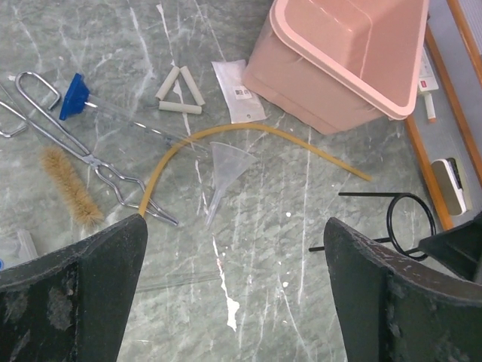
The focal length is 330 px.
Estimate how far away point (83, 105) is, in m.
0.348
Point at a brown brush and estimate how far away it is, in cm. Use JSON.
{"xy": [85, 213], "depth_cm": 33.2}
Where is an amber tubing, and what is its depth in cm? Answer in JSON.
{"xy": [245, 126], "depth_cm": 45.9}
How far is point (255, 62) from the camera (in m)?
0.425
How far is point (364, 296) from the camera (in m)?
0.096
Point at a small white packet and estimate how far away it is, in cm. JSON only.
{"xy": [242, 102], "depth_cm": 46.7}
